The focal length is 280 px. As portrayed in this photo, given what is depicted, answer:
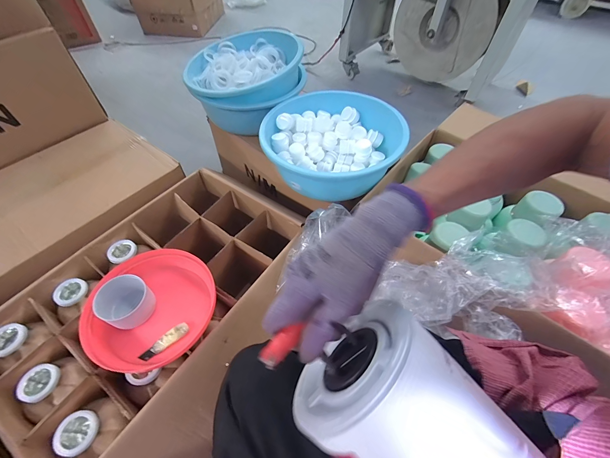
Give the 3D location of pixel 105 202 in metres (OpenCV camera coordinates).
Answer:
(-0.518, -0.068, 0.724)

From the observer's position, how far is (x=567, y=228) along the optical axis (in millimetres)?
596

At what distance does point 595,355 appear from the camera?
17.67 inches

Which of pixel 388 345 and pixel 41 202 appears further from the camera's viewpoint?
pixel 41 202

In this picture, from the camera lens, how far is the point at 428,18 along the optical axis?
131.9 centimetres

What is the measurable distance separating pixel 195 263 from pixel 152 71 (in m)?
1.58

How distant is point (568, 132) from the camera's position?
23.1cm

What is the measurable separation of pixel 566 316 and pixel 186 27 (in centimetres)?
240.6

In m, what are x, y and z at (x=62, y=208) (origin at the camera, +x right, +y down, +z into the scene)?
(-0.622, -0.052, 0.714)

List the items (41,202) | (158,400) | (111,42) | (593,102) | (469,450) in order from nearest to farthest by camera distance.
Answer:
(469,450) < (593,102) < (158,400) < (41,202) < (111,42)

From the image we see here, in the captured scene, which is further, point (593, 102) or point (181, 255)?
point (181, 255)

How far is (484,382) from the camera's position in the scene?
345mm

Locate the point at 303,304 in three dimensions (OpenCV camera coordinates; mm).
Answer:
(-1, 58, 213)

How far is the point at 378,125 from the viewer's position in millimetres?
781

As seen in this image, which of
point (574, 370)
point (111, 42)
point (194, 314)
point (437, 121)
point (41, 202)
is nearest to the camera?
point (574, 370)

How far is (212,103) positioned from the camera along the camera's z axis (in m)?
0.79

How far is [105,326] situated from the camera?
505mm

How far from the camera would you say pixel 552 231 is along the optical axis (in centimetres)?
62.1

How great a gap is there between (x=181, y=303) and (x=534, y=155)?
1.924ft

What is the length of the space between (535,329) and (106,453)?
0.72m

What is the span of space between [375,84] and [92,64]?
167.0cm

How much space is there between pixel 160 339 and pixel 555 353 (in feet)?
2.04

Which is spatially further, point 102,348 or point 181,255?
point 181,255
